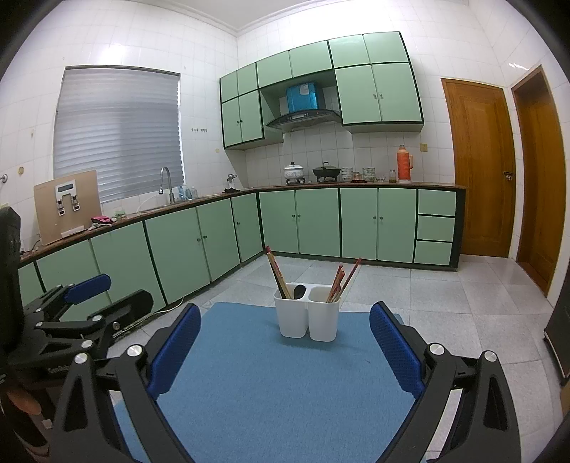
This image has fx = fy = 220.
Which sits closer to the camera, pixel (402, 316) or pixel (246, 178), in this frame?
=> pixel (402, 316)
is pixel (313, 71) more distant from the lens than pixel (230, 123)
Answer yes or no.
=> no
How far from pixel (313, 71) is pixel (246, 178) in feet?
=> 5.7 feet
Pixel (412, 404) or pixel (181, 190), which one's closer?
=> pixel (412, 404)
the depth at pixel (237, 178) in feet?
=> 9.1 feet
